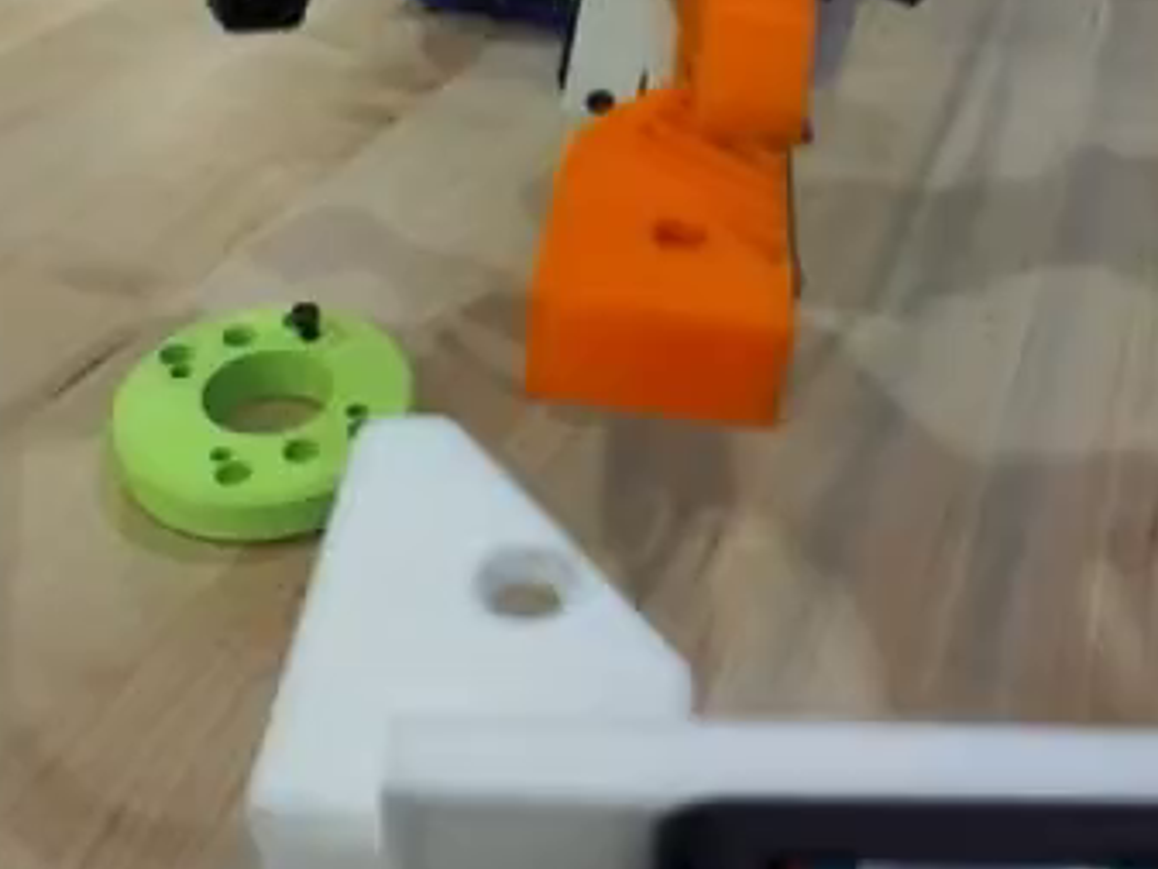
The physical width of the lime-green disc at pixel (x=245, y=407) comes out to 83 mm.
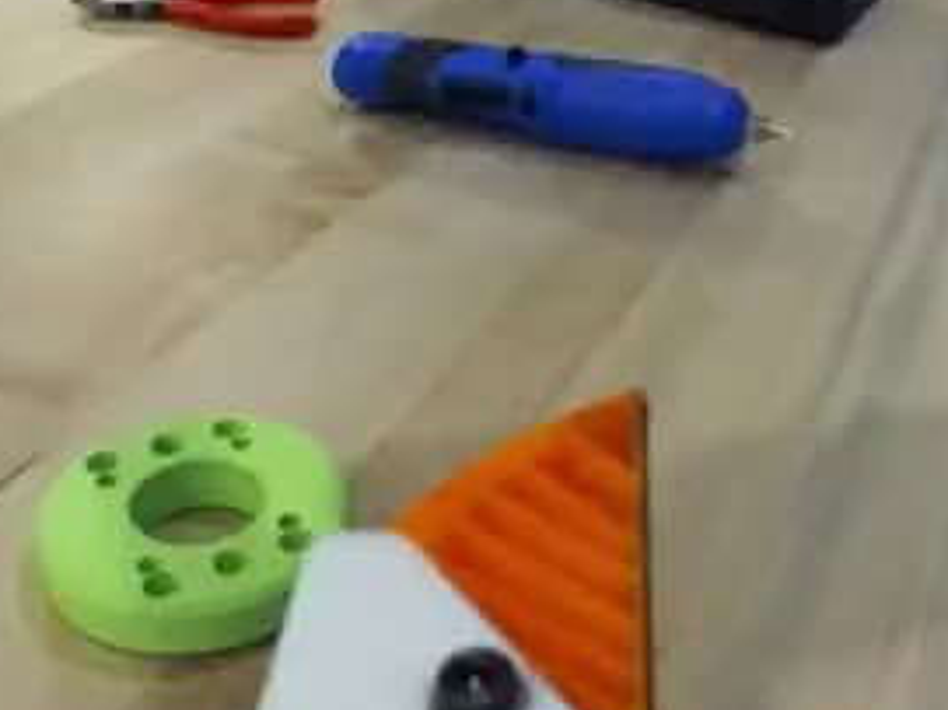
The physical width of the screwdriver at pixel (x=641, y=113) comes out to 43 mm.
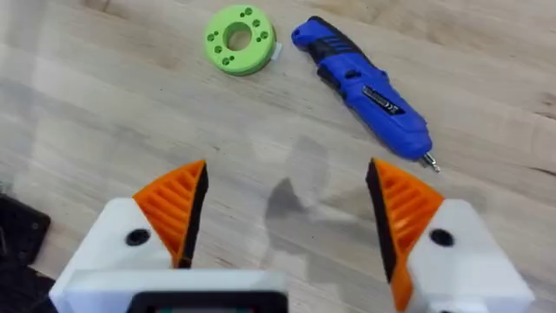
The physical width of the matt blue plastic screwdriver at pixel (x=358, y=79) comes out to 50 mm.
